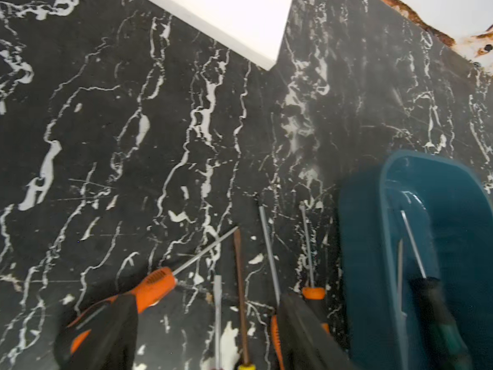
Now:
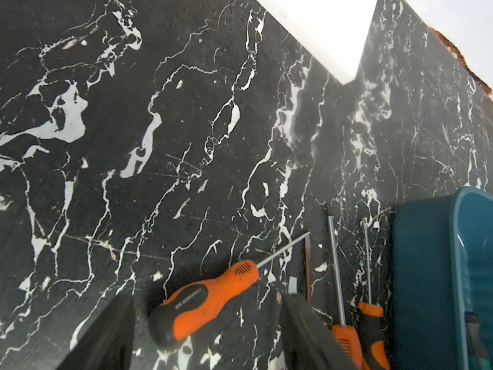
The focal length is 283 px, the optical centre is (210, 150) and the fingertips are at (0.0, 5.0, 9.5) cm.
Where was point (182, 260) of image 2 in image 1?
[94, 279]
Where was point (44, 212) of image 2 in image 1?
out of view
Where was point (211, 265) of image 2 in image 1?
[128, 278]
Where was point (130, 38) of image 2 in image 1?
[20, 73]
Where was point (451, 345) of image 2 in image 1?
[387, 317]
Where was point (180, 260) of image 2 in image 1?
[93, 280]
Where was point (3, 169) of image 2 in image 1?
out of view
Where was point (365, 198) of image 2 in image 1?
[304, 180]
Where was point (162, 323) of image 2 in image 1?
[62, 346]
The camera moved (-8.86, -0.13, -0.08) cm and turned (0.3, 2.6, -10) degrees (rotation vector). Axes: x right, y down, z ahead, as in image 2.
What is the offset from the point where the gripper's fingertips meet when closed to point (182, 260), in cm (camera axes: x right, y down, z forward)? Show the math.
Match in image 1: (94, 279)
Lens distortion: small
Corrected for the turn = (94, 279) rotated by (-0.3, -2.6, 10) degrees = (57, 260)
Parallax in x = 57 - 182 = -125 px
Pixels from centre = 57 - 210 = -153 px
Depth = (focal length * move right - pixels from centre * move ahead) / parallax = (283 * (-8.86) - (-153) * (-0.08)) / (-125) = (-2507.38 - 12.24) / (-125) = -2519.62 / (-125) = 20.2 cm
Right of the camera ≈ -2.0 cm
Down from the camera ≈ 7.4 cm
From the fingertips = (right, down, depth) - fingertips = (-2.0, 7.4, 20.2) - (0.0, 5.0, 9.5) = (-2.0, 2.4, 10.7) cm
Would the fingertips close on that exact spot? no
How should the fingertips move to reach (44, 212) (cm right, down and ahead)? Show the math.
Match in image 1: out of view, so can't triangulate
Depth by eye ≈ 17.3 cm
Right of the camera ≈ -10.2 cm
Down from the camera ≈ 3.5 cm
From the fingertips = (right, down, depth) - fingertips = (-10.2, 3.5, 17.3) - (0.0, 5.0, 9.5) = (-10.2, -1.5, 7.8) cm
Would the fingertips close on that exact spot? no
